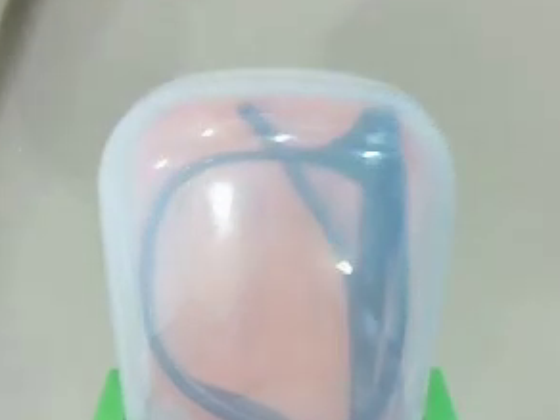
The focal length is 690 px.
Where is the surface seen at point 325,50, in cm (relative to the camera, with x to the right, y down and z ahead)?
(1.7, -6.2, 26.7)

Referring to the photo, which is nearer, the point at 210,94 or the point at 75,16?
the point at 210,94

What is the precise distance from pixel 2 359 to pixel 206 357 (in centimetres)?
21.0

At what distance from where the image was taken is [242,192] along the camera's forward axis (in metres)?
0.12

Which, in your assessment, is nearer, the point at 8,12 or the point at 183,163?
the point at 183,163

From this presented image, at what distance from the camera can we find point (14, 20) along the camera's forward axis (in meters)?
0.26

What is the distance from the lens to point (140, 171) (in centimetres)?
12.0

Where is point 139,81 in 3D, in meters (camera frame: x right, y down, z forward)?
(-0.056, -0.050, 0.266)

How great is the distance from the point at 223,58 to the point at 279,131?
0.16 m

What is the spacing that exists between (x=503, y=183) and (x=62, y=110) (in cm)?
18.6

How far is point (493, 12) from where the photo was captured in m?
0.27

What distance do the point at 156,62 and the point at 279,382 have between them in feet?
0.56

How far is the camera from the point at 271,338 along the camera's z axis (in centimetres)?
12.4

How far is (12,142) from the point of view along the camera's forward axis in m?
0.27

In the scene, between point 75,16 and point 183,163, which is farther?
point 75,16

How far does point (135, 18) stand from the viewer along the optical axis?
0.26 metres

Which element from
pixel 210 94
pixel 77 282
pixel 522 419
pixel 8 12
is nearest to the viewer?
pixel 210 94

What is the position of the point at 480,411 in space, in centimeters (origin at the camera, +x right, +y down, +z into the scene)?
(9.7, 9.8, 31.8)

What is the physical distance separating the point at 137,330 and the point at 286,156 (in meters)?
0.04

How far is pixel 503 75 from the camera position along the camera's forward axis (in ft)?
0.90

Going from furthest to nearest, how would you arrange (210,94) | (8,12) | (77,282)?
(77,282) → (8,12) → (210,94)

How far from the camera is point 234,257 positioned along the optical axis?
0.398 ft

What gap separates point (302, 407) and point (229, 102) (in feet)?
0.19
